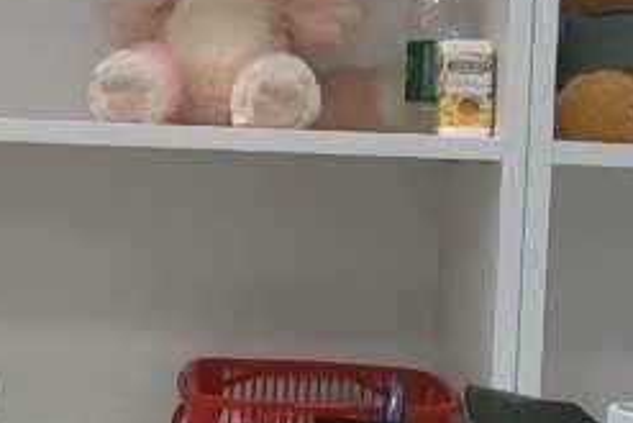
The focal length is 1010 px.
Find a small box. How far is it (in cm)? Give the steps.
Location: (462, 57)
Opposite edges: (466, 39), (466, 134)
Span in the image = 134 - 39 = 95 px
True span ≈ 7.7 cm
Depth = focal length * true span / span in the image = 1010 * 7.7 / 95 = 81.9 cm
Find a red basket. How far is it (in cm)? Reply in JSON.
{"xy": [247, 416], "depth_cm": 85.8}
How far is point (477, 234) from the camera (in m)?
0.857
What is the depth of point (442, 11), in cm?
88.2
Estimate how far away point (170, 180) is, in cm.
104.1
